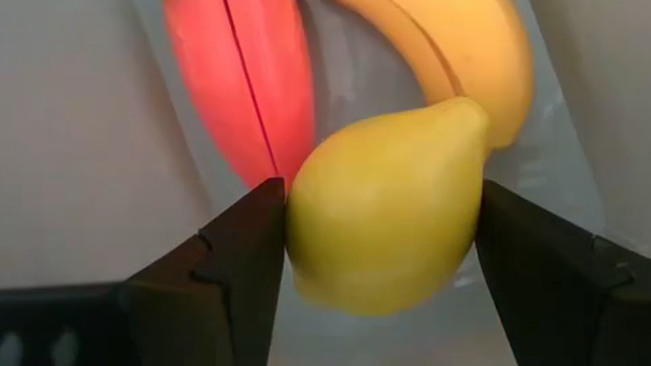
In a top-to-bottom list of what's in the photo, would the tupperware be placed ahead of the yellow lemon? yes
Suppose the arm on whichever side of the frame is closer handles the tupperware. Is that the left-side arm? yes
Suppose a straight sweep across the picture passes the yellow lemon and then the orange carrot. Does it end on the left or right side? left
Which way should the wrist shift in the image, right or left, to go from hovering above the tupperware to hovering above the orange carrot? right
